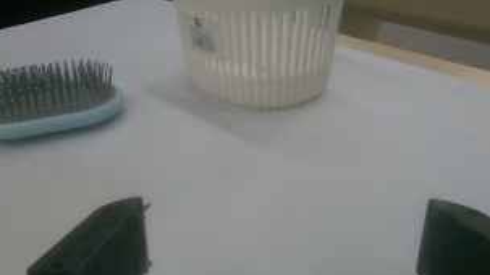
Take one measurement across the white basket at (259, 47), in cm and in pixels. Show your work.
Actual span ≈ 13.1 cm
Edges: (185, 53), (332, 53)
Apparent span = 332 - 185 = 147 px
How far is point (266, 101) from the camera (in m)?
0.311
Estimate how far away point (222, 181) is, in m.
0.248
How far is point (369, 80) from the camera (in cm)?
36.1
